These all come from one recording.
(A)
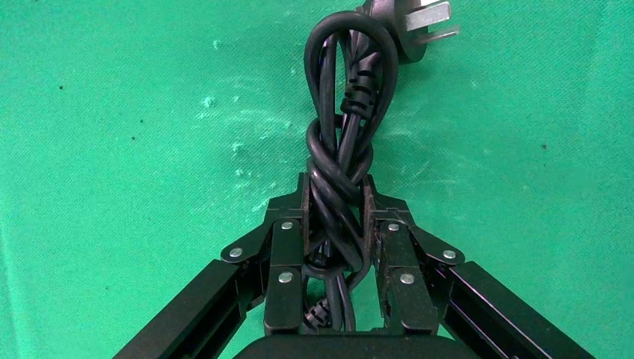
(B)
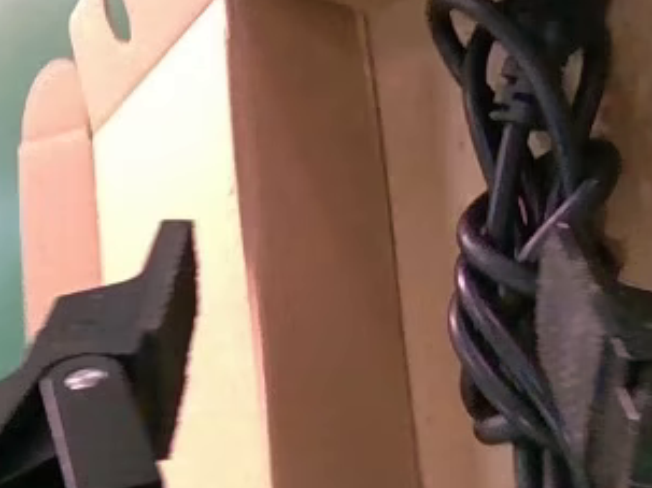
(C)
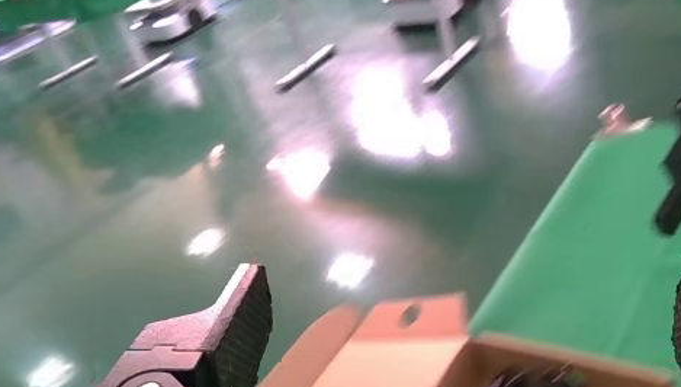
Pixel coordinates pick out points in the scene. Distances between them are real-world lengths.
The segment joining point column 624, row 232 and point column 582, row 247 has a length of 5.3 centimeters.
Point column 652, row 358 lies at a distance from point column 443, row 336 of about 19.5 centimeters.
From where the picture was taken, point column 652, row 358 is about 53.2 centimeters away.
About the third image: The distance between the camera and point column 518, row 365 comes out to 55.3 centimeters.
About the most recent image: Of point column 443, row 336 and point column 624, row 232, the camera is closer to point column 443, row 336.
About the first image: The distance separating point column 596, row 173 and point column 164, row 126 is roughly 23.4 centimeters.
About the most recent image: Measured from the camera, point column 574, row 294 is 63.0 centimeters away.
